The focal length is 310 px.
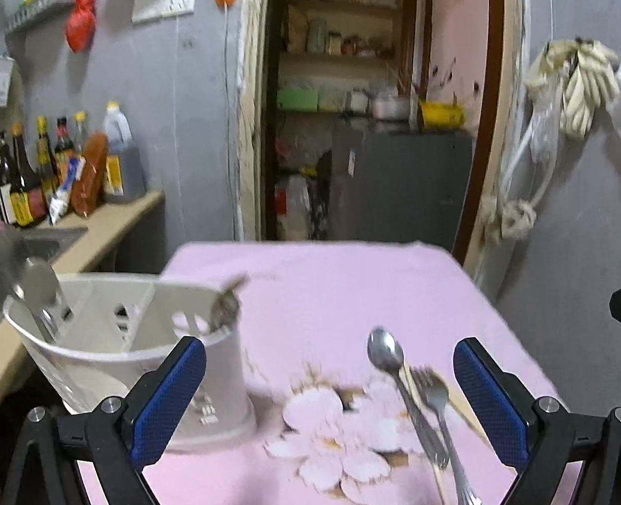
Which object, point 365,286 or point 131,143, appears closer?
point 365,286

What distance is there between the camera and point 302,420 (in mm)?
236

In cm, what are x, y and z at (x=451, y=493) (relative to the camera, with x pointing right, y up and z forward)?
(10.4, -18.5, 16.2)

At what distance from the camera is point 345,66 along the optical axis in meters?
1.764

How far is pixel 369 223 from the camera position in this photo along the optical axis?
121.8 centimetres

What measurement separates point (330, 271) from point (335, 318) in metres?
0.090

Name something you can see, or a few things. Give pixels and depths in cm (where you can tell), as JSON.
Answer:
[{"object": "pink tablecloth", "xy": [335, 285], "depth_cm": 40.7}, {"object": "large spoon", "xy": [37, 300]}, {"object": "open doorway", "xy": [370, 104]}, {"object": "fork", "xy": [442, 420], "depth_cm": 22.7}, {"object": "white plastic utensil holder", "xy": [100, 355]}, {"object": "counter", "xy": [100, 229], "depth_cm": 52.9}]

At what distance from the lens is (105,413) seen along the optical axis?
6.0 cm

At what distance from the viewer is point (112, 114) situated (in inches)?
22.53

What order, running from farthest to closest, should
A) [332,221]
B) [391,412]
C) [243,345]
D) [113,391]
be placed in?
[332,221]
[243,345]
[391,412]
[113,391]

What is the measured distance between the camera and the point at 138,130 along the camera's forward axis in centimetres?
65.9

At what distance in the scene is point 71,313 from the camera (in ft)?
0.637

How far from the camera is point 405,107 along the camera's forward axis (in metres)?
1.290

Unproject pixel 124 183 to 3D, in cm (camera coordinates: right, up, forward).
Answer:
(-44.6, 16.3, 62.7)

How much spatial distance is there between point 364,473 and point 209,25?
0.840m

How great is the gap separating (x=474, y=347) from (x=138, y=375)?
6.60 inches

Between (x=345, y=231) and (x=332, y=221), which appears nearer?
(x=345, y=231)

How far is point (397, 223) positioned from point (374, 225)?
10.0cm
